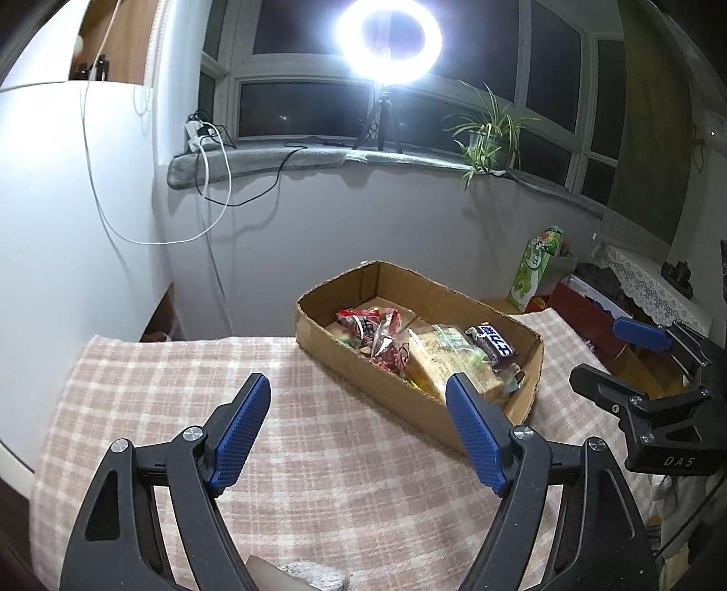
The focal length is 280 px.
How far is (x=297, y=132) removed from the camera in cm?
114.6

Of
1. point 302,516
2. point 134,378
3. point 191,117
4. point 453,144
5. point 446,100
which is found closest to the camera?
point 302,516

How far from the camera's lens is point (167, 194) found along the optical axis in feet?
1.680

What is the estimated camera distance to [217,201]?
0.555 metres

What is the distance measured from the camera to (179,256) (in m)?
0.606

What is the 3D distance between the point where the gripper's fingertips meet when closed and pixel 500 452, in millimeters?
77

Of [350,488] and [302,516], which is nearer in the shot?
[302,516]

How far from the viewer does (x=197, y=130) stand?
0.576 meters

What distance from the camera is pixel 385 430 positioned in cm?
24.5

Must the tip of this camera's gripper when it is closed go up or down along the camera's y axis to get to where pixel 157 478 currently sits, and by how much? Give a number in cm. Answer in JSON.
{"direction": "down", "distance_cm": 1.8}

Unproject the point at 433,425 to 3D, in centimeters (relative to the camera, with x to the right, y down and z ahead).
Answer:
(6.6, 10.9, 22.5)

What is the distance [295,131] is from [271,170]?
799 mm

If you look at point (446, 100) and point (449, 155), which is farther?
point (449, 155)

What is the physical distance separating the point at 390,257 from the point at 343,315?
1.443ft

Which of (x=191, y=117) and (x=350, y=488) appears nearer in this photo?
(x=350, y=488)

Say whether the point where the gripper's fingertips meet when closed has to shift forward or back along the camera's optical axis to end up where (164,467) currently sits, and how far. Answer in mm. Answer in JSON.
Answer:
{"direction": "back", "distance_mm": 73}

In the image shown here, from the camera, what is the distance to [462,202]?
688 mm

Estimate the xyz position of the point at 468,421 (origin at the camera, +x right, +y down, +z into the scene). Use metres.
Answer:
(0.040, 0.043, 0.089)

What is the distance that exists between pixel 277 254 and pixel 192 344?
409 mm

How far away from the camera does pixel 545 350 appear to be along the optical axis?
1.162 feet

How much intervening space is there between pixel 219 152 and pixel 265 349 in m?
0.476

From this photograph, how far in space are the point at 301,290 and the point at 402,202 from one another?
0.347m

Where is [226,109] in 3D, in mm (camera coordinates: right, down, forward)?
(-598, -866, 934)

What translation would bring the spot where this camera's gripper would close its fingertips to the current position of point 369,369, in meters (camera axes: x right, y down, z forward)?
(0.009, 0.024, 0.109)

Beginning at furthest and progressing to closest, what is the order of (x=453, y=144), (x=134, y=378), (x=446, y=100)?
(x=453, y=144) > (x=446, y=100) > (x=134, y=378)

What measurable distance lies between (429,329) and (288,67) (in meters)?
1.307

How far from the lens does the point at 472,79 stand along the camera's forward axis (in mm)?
1070
